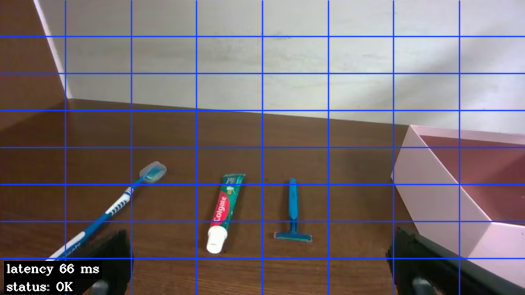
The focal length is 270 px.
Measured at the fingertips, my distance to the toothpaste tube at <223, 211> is 0.228 m.
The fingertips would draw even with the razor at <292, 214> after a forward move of 0.183 m.
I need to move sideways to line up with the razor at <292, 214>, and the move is 0.035 m to the right.
